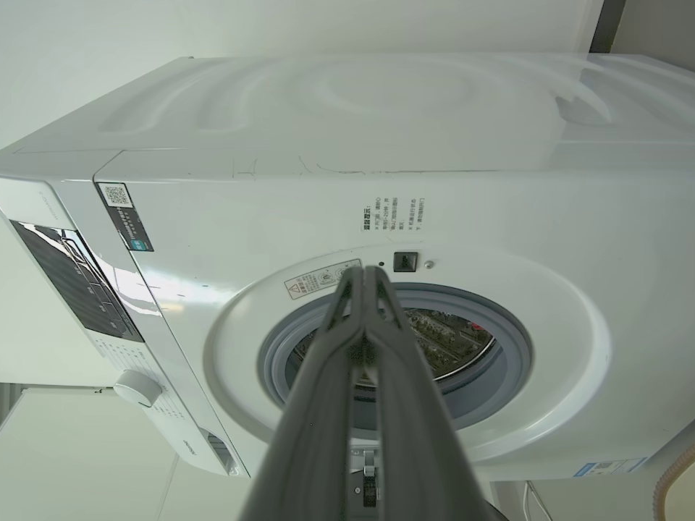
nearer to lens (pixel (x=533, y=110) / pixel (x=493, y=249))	pixel (x=493, y=249)
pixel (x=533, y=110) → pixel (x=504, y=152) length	136mm
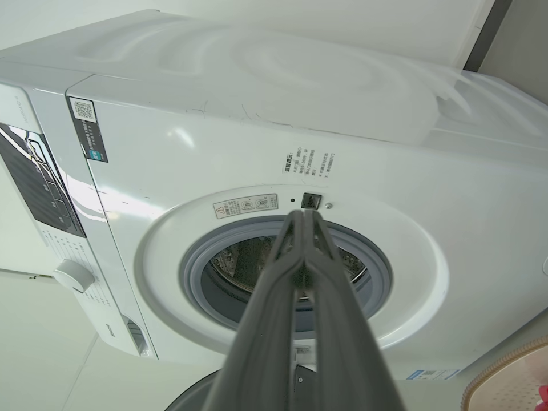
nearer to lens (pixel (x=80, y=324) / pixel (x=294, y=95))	pixel (x=294, y=95)
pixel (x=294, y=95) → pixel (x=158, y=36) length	272mm
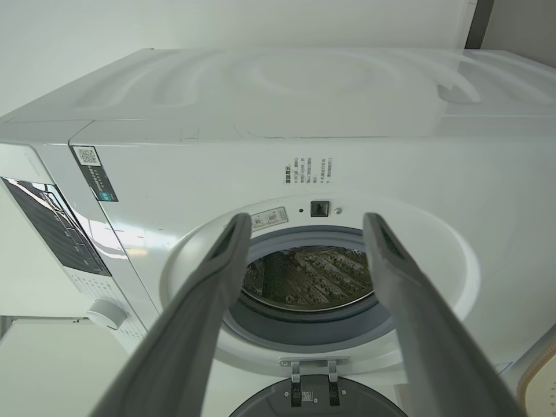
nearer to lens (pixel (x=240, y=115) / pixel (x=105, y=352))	pixel (x=240, y=115)
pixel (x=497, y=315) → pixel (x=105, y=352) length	1445mm
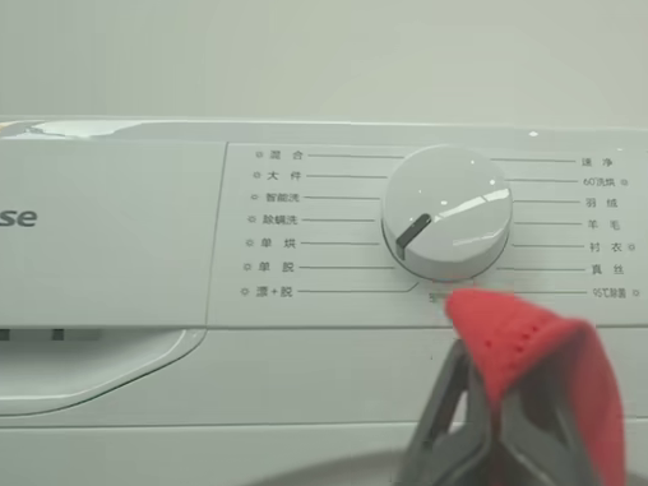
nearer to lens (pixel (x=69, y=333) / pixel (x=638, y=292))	pixel (x=638, y=292)
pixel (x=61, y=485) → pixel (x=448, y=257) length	172mm
